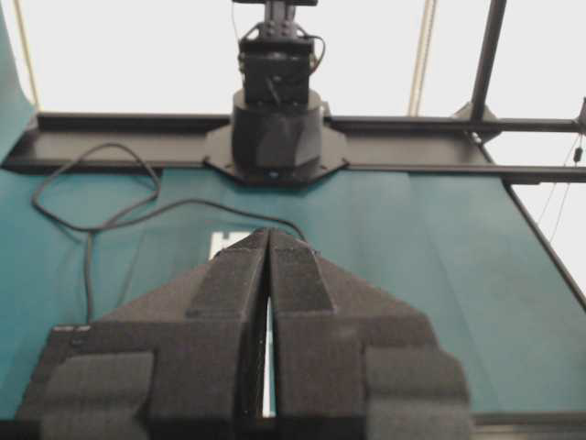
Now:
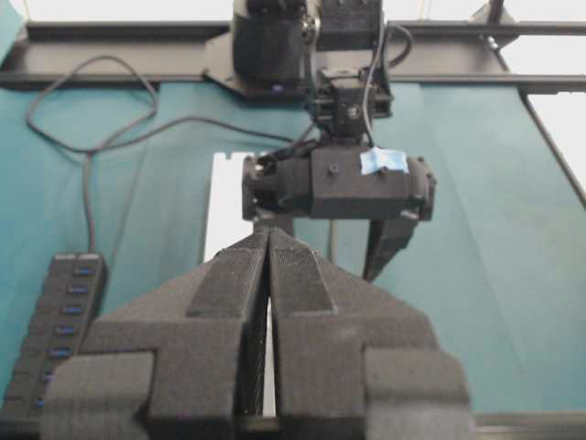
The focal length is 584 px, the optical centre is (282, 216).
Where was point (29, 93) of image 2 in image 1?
[37, 177]
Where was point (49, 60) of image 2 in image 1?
[58, 147]
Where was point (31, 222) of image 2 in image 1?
[32, 295]
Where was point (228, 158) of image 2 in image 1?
[225, 237]
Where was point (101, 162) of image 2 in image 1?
[102, 240]
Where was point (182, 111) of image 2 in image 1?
[183, 194]
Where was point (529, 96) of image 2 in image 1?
[513, 186]
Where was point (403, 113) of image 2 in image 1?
[392, 199]
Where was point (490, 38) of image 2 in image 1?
[474, 133]
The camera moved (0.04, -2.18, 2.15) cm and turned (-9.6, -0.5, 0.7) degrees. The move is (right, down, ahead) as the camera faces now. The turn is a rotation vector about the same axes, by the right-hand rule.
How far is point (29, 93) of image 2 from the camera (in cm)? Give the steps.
In image 1: (37, 177)
Lens distortion: small
Without the rotation = (37, 177) rotated by (9.6, 0.5, -0.7) degrees = (36, 80)
Shift in y = 80 - 93 = -13 px
Pixels from centre = 80 - 216 = -136 px
Depth = (focal length * move down - pixels from centre * move ahead) / shift = (584 * (-2.18) - (-136) * 2.15) / (-13) = (-1273.12 - (-292.4)) / (-13) = -980.72 / (-13) = 75.4 cm
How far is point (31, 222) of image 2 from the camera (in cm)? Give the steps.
In image 1: (32, 295)
Lens distortion: small
Without the rotation = (32, 295) rotated by (9.6, 0.5, -0.7) degrees = (41, 200)
Shift in y = 200 - 222 = -22 px
Pixels from centre = 200 - 216 = -16 px
Depth = (focal length * move down - pixels from centre * move ahead) / shift = (584 * (-2.18) - (-16) * 2.15) / (-22) = (-1273.12 - (-34.4)) / (-22) = -1238.72 / (-22) = 56.3 cm
